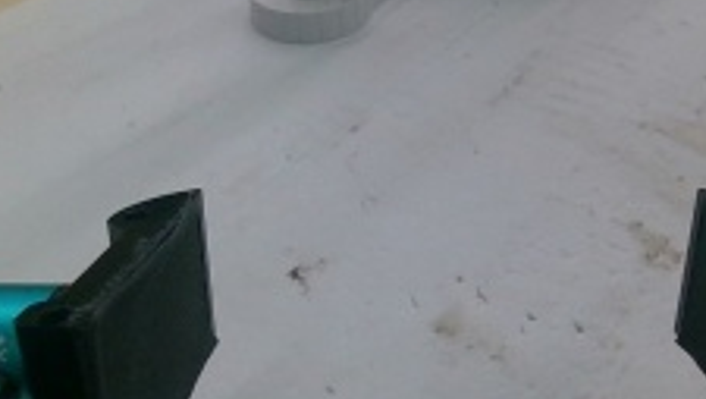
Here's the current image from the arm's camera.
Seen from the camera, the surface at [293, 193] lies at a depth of 9.8 inches.
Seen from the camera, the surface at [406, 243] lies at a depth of 9.0 inches.
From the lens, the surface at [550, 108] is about 10.9 inches away.
